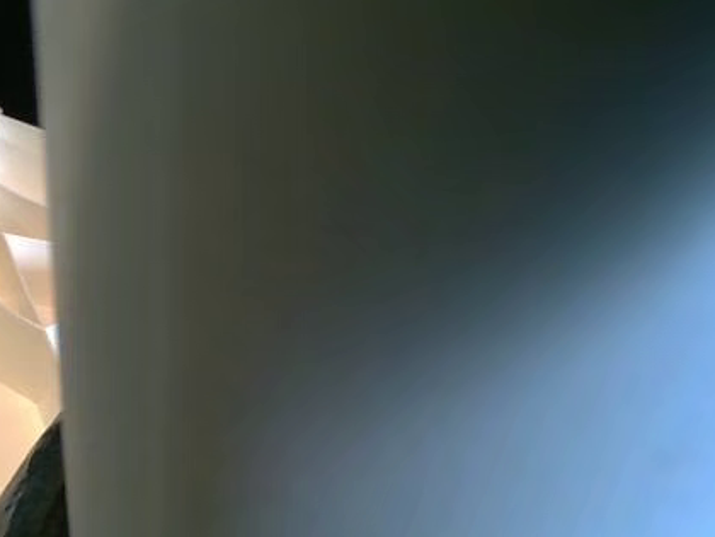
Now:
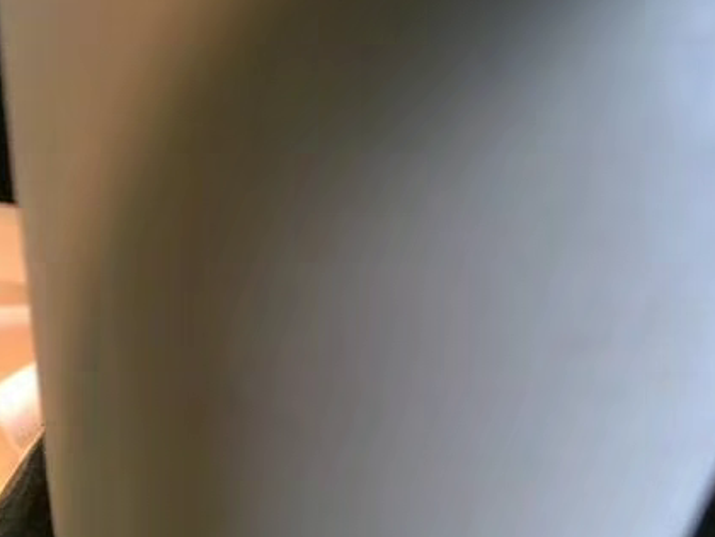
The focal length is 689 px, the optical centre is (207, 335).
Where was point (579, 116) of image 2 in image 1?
out of view
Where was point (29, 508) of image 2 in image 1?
on the gripper
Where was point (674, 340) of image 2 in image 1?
out of view
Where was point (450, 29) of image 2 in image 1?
out of view
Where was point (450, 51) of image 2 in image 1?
out of view
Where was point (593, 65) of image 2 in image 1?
out of view
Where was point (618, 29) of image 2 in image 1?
out of view
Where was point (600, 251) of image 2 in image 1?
out of view
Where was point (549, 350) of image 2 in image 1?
out of view
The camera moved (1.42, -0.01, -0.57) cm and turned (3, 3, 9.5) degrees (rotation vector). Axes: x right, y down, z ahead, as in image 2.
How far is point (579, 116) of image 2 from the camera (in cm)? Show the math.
Same point in image 1: out of view, so can't triangulate
Depth ≈ 4.2 cm
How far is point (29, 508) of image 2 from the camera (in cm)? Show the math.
Same point in image 1: it moves with the camera, so can't triangulate
Depth ≈ 6.8 cm
